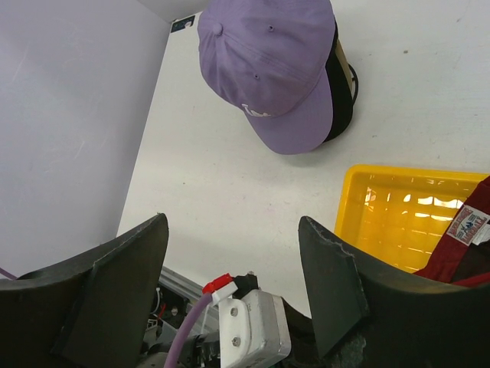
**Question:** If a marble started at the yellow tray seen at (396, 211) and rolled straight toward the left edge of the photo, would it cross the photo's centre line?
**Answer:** yes

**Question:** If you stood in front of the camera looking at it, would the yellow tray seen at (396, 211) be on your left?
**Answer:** yes

